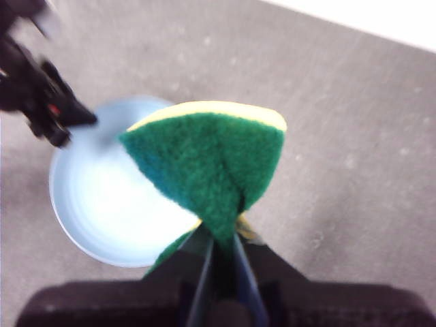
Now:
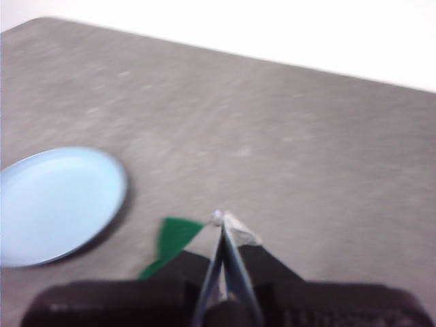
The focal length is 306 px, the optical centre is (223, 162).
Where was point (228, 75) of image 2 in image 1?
[329, 53]
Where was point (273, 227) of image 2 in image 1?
[384, 270]
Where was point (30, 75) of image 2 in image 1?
[108, 35]
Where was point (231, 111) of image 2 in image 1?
[332, 103]
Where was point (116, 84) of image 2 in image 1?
[199, 55]
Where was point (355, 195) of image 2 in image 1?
out of view
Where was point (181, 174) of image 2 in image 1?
[273, 182]
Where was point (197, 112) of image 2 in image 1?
[291, 101]
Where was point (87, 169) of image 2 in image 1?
hidden
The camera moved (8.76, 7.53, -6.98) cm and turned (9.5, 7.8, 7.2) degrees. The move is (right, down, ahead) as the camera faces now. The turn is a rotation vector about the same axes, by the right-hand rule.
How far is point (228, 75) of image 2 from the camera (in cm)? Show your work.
Match in image 1: (329, 53)
Lens distortion: small
Without the rotation = (329, 53) rotated by (-9.5, -7.8, -7.2) degrees = (270, 101)
Disparity in x = 270 - 228 = 42 px
Pixels from centre = 270 - 223 = 47 px
Depth = (focal length * move right - pixels from centre * move ahead) / disparity = (306 * 8.76 - 47 * (-6.98)) / 42 = (2680.56 - (-328.06)) / 42 = 3008.62 / 42 = 71.6 cm
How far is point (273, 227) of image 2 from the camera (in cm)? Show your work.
Match in image 1: (384, 270)
Lens distortion: small
Without the rotation = (384, 270) rotated by (-9.5, -7.8, -7.2) degrees = (358, 302)
Disparity in x = 358 - 273 = 85 px
Pixels from centre = 358 - 223 = 135 px
Depth = (focal length * move right - pixels from centre * move ahead) / disparity = (306 * 8.76 - 135 * (-6.98)) / 85 = (2680.56 - (-942.3)) / 85 = 3622.86 / 85 = 42.6 cm
